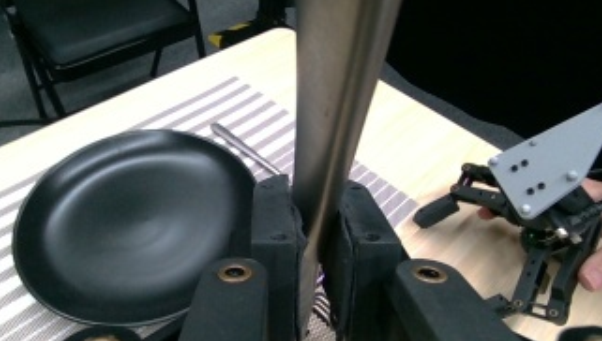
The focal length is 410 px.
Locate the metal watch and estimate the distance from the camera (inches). No metal watch in this image
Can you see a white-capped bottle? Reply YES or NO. NO
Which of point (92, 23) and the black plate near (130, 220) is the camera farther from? Point (92, 23)
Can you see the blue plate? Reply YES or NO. NO
